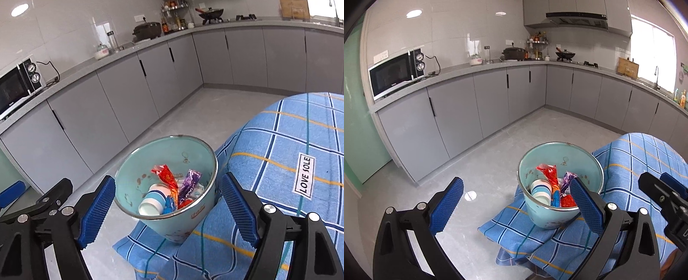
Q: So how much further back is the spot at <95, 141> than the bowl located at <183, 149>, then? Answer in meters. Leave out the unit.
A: 0.72
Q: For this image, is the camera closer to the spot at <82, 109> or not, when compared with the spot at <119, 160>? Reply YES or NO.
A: YES.
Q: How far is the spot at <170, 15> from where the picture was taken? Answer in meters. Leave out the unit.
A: 1.95
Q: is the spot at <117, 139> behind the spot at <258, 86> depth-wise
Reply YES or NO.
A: NO.
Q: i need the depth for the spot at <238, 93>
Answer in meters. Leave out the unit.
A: 1.75
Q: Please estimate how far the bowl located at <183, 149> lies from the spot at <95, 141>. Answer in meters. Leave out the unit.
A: 0.92
